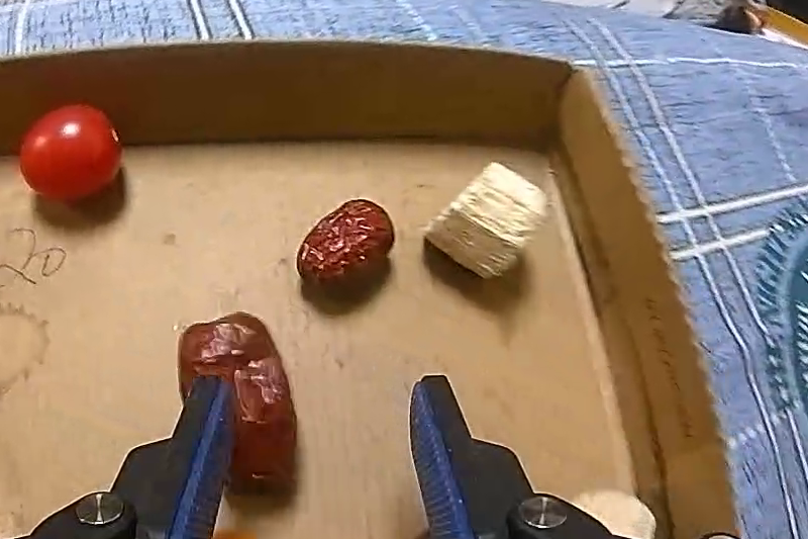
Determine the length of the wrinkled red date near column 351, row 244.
2.9 centimetres

